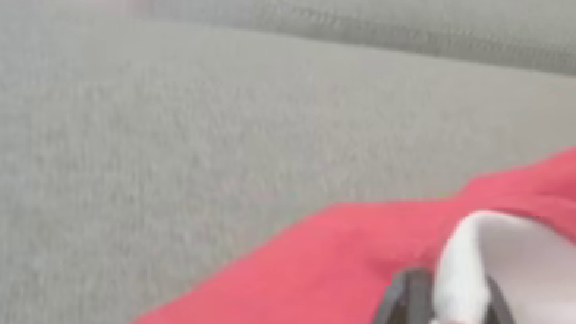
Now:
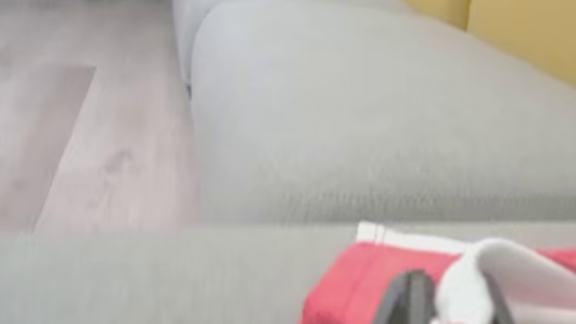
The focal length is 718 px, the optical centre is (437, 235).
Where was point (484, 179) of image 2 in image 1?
[485, 19]
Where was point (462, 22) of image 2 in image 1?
out of view
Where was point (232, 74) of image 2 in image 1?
out of view
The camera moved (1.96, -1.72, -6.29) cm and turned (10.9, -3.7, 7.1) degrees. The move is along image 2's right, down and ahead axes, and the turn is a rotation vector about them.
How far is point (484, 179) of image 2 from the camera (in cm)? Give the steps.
Same point in image 1: (485, 19)
Lens distortion: small
Without the rotation = (485, 19) rotated by (-10.9, 3.7, -7.1) degrees = (511, 154)
Parallax in x = 511 − 484 = 27 px
Pixels from centre = 511 − 437 = 74 px
Depth = (focal length × move right − pixels from centre × move ahead) ÷ parallax = (718 × 1.96 − 74 × (-6.29)) ÷ 27 = (1407.28 − (-465.46)) ÷ 27 = 1872.74 ÷ 27 = 69.4 cm
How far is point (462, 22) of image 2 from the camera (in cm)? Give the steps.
Same point in image 1: out of view, so can't triangulate
Depth by eye ≈ 176.5 cm
